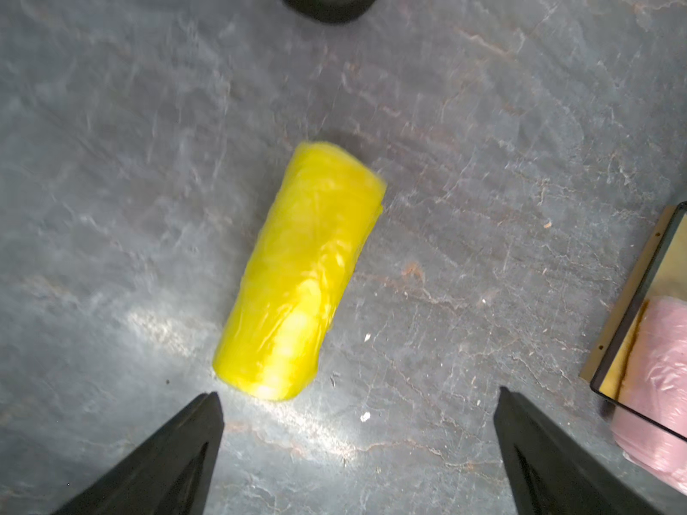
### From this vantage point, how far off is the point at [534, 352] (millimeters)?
Roughly 266 mm.

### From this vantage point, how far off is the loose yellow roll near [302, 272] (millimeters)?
Roughly 156 mm.

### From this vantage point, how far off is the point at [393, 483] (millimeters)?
Roughly 239 mm.

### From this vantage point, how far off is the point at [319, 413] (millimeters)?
Roughly 214 mm.

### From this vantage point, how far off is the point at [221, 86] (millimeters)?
Roughly 173 mm.

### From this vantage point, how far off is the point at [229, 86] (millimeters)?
Roughly 174 mm.

